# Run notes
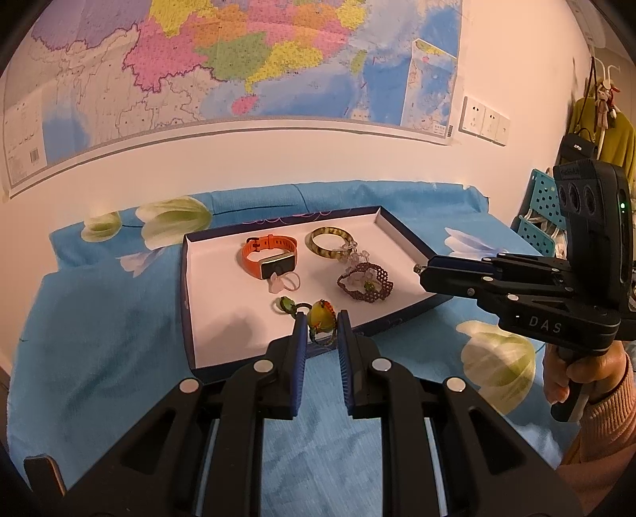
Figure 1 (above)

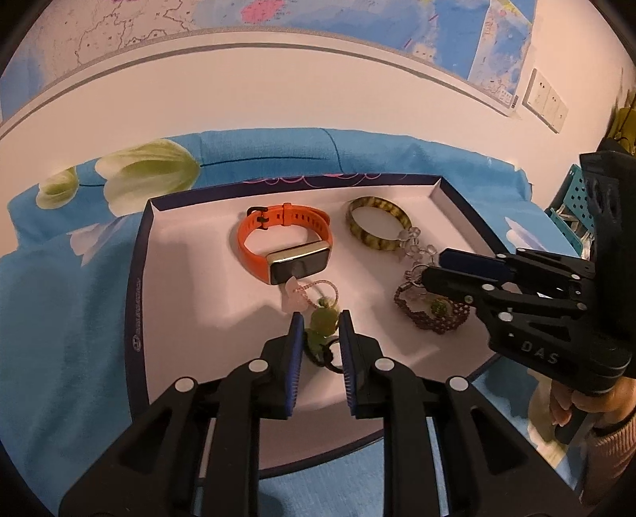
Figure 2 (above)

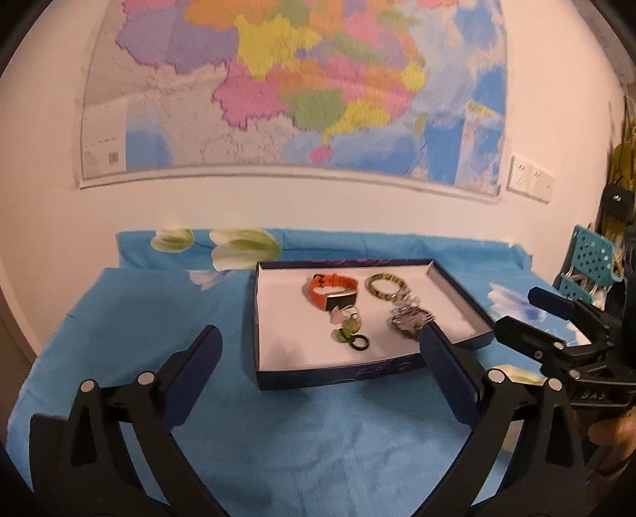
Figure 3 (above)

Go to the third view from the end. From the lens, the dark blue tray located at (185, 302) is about 19.9 centimeters away.
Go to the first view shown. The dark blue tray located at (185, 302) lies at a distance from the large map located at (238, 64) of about 30.6 centimeters.
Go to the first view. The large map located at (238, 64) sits 24.1 centimeters from the camera.
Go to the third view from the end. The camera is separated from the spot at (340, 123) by 35.2 centimeters.
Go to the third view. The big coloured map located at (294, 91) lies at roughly 31.5 centimeters from the camera.
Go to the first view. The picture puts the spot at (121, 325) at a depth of 18.4 centimeters.
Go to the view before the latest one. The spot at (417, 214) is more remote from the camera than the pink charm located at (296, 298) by 8.8 centimeters.
